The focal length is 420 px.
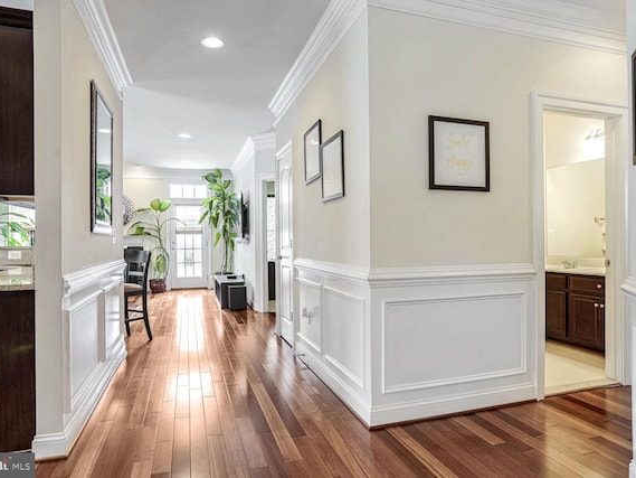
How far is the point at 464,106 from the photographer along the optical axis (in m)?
2.64

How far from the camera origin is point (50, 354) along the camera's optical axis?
2.15 metres

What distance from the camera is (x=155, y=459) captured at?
6.85 feet

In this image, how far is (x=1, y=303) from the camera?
2.12m

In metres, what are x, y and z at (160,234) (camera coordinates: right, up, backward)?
(-3.33, 0.10, -8.78)

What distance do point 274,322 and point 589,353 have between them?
11.5ft

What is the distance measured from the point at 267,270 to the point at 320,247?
314cm

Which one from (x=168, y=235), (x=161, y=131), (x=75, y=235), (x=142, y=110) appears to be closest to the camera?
(x=75, y=235)

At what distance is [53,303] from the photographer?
2.14 m

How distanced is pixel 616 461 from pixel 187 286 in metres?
8.26

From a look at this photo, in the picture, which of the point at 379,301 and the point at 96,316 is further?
the point at 96,316

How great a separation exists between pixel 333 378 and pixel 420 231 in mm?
1266

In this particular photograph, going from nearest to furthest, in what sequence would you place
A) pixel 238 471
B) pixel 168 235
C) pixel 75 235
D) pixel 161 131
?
pixel 238 471
pixel 75 235
pixel 161 131
pixel 168 235

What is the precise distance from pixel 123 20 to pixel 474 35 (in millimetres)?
2376

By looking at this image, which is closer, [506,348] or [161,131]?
[506,348]

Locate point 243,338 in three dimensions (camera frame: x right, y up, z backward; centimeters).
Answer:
(-83, -110, -462)

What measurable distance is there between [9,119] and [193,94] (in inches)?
91.6

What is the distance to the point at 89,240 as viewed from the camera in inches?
109

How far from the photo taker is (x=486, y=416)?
2550 mm

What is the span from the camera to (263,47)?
3323 mm

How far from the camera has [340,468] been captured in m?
1.99

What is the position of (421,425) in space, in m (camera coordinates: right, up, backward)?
(0.61, -1.09, -2.43)

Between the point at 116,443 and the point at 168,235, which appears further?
the point at 168,235
